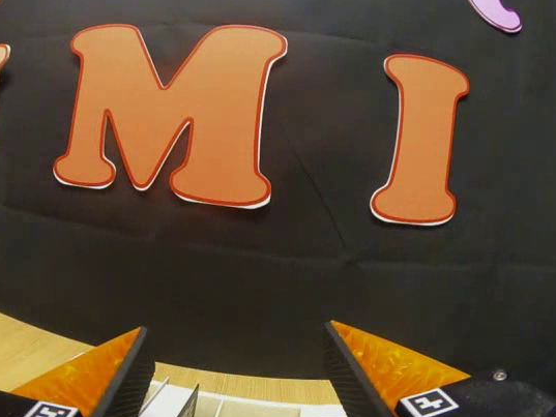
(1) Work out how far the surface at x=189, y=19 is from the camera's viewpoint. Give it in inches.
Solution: It's 17.4 inches away.
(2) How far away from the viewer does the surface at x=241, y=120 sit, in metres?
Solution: It's roughly 0.464 metres from the lens.
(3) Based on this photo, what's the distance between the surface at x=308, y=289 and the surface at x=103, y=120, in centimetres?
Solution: roughly 45.4 centimetres
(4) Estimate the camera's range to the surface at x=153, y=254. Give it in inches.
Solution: Its depth is about 20.1 inches.
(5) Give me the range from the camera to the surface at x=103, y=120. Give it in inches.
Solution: Roughly 18.0 inches from the viewpoint.
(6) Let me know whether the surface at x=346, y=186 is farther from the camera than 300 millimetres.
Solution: yes
